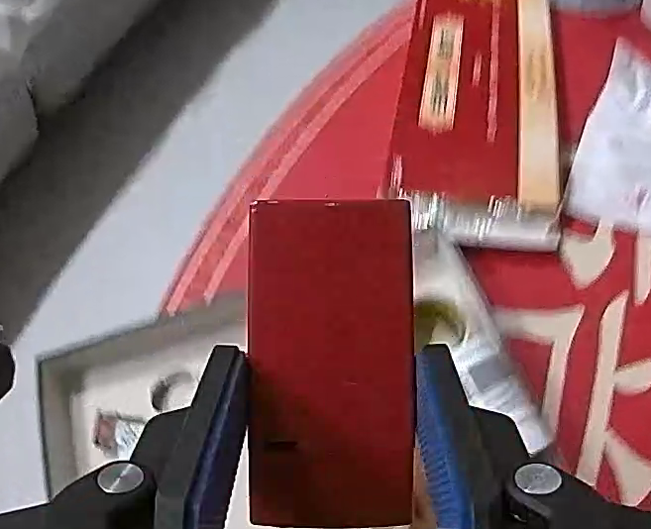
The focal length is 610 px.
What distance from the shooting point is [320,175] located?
1.502 feet

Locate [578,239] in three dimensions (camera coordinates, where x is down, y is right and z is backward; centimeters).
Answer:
(-1.5, 17.1, -39.1)

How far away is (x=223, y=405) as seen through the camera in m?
0.098

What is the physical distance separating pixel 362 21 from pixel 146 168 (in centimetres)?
55.3

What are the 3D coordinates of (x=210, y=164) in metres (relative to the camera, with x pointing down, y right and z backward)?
(-0.175, -0.205, -1.065)

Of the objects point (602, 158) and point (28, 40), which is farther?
point (28, 40)

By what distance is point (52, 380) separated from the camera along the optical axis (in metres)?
0.378

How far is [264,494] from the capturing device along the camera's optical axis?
0.113 metres

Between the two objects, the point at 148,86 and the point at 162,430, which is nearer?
the point at 162,430

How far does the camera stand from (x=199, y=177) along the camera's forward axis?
1053 millimetres

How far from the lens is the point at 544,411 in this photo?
0.337 m

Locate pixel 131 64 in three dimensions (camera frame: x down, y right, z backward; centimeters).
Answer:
(-43.1, -42.8, -124.2)

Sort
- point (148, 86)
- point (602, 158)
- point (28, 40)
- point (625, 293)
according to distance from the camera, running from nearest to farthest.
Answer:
point (625, 293), point (602, 158), point (28, 40), point (148, 86)

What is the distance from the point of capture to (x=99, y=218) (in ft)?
3.396

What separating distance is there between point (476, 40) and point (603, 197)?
0.177 m

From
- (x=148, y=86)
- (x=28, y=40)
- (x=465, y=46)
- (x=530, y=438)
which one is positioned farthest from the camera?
(x=148, y=86)

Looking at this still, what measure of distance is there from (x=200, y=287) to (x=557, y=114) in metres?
0.290

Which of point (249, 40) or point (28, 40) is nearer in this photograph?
point (28, 40)

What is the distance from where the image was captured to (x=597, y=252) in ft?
1.259

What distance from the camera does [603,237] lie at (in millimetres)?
388

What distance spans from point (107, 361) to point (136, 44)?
1.090 m

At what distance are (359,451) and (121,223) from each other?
984mm

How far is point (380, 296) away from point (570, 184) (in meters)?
0.341
